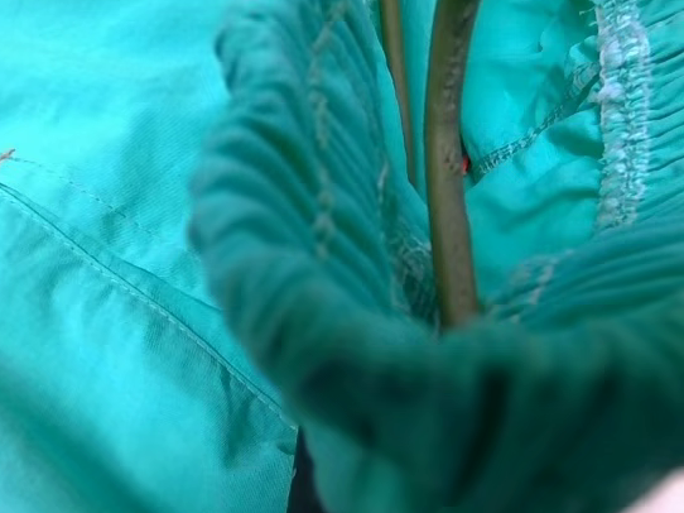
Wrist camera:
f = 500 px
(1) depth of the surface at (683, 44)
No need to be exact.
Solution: 0.08 meters
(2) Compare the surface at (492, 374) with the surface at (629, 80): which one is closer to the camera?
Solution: The surface at (492, 374)
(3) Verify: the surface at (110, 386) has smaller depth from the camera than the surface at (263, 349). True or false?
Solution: False
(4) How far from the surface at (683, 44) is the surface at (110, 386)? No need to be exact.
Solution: 0.12 meters
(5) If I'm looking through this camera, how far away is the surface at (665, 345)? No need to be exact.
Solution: 0.07 meters
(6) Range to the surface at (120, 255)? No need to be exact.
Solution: 0.12 meters
